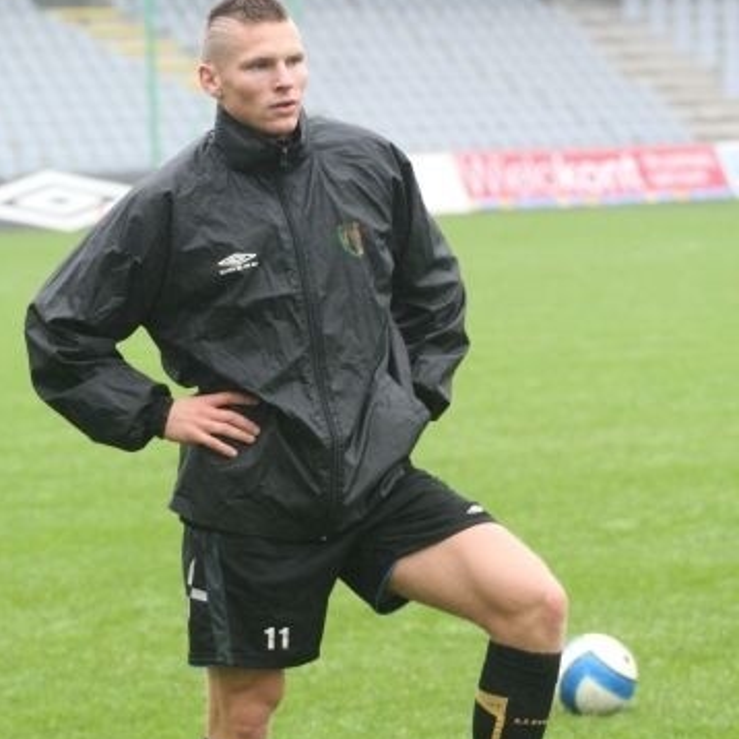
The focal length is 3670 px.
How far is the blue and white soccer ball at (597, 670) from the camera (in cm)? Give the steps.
Edge pixels: (597, 633), (597, 716)
Actual span ≈ 27.6 cm
Apparent span = 716 - 633 = 83 px
Distance = focal length · actual span / apparent span = 3670 · 27.6 / 83 = 1220.4 cm
